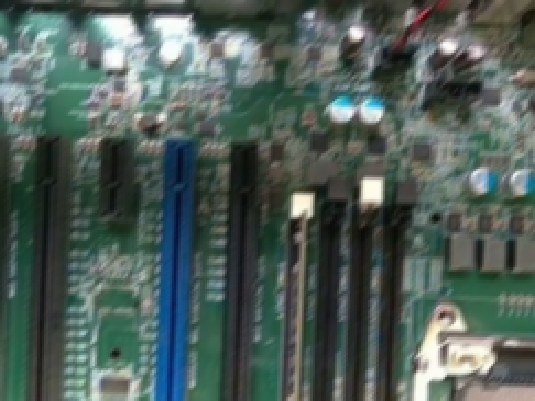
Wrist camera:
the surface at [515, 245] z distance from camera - 18.8 centimetres.
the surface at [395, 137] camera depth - 19.4 centimetres.
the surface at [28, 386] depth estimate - 17.9 centimetres.
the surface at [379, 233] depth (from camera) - 19.0 centimetres.
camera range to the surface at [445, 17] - 19.5 centimetres.
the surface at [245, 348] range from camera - 18.0 centimetres.
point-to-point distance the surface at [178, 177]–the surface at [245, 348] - 5.8 centimetres.
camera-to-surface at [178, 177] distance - 18.1 centimetres.
